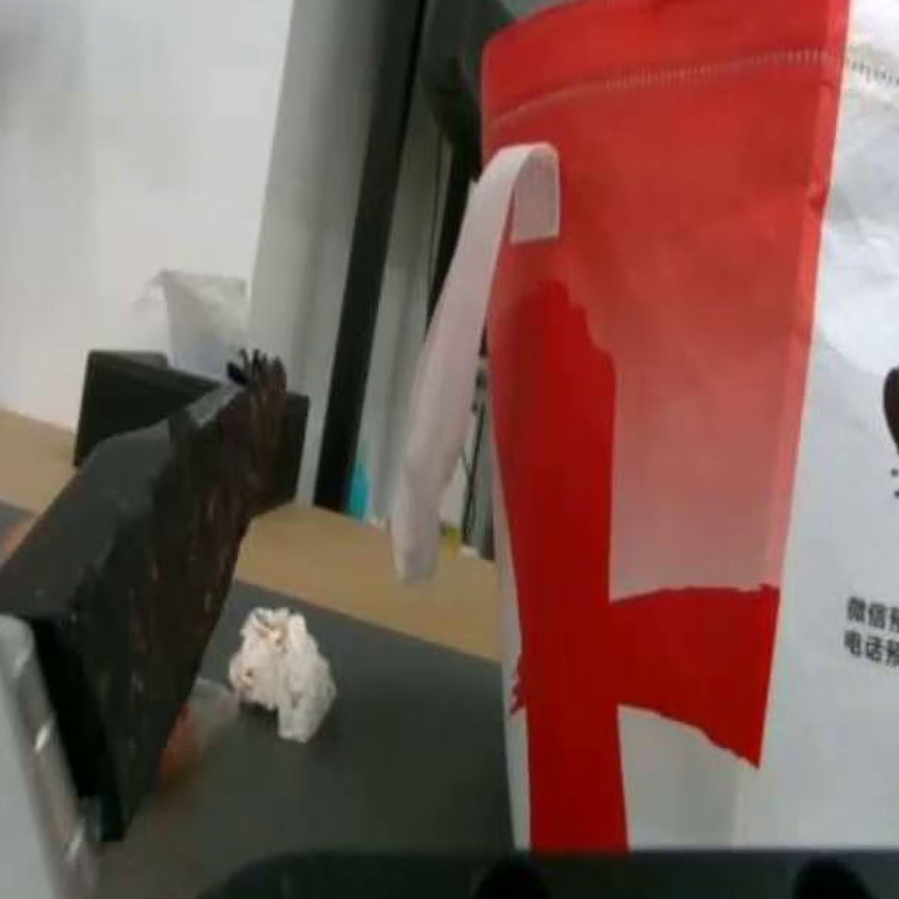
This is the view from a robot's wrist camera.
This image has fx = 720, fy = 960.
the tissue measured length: 6.7 centimetres
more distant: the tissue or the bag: The tissue
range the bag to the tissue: 34.2 centimetres
